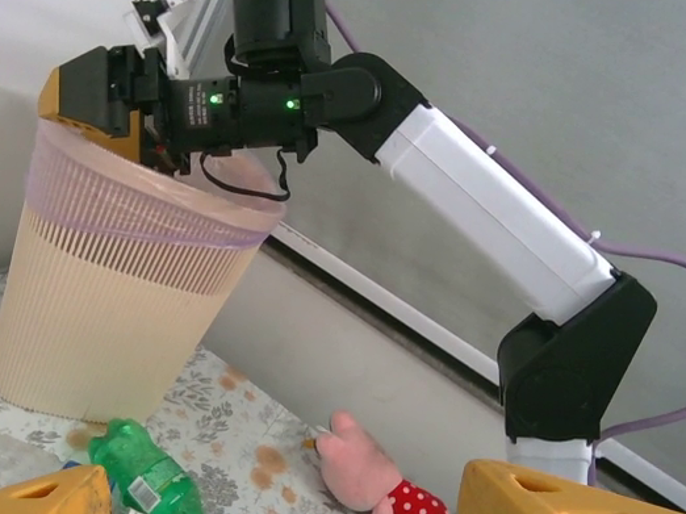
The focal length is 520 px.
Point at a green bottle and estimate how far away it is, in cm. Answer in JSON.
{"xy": [155, 487], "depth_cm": 47.2}
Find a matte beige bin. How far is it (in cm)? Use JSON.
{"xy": [129, 259], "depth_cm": 46.4}
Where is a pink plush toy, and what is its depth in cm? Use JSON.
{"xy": [363, 479], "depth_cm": 62.8}
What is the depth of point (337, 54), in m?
0.76
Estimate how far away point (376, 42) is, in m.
0.74
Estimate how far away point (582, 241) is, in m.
0.36
